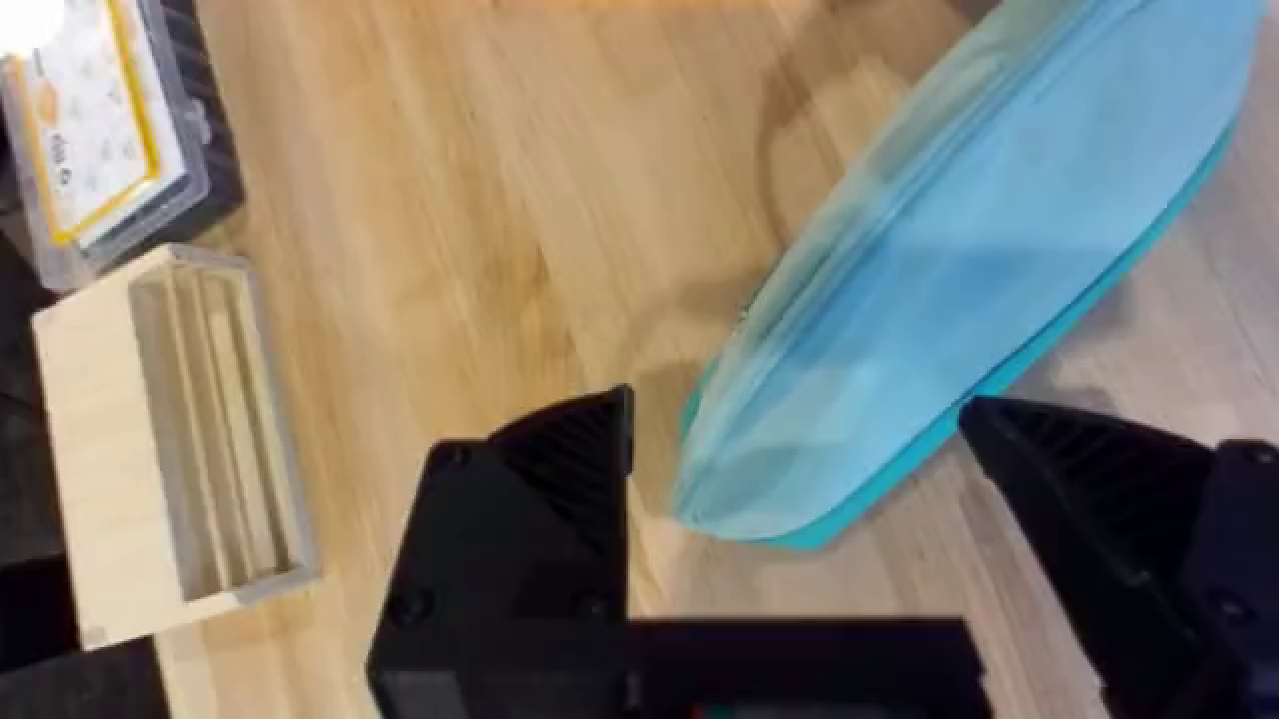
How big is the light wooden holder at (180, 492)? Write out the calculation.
Actual span ≈ 18.5 cm
Edge pixels: (127, 263), (202, 617)
Span in pixels = √((202 - 127)² + (617 - 263)²) = 362 px
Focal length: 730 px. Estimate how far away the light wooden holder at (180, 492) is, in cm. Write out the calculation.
Depth = focal length × actual span / span in pixels = 730 × 18.5 / 362 = 37.3 cm
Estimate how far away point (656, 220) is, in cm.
32.9
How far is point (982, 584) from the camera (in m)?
0.268
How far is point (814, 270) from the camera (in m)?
0.202
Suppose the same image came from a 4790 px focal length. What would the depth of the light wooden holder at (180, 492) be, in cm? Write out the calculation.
Depth = focal length × actual span / span in pixels = 4790 × 18.5 / 362 = 244.8 cm
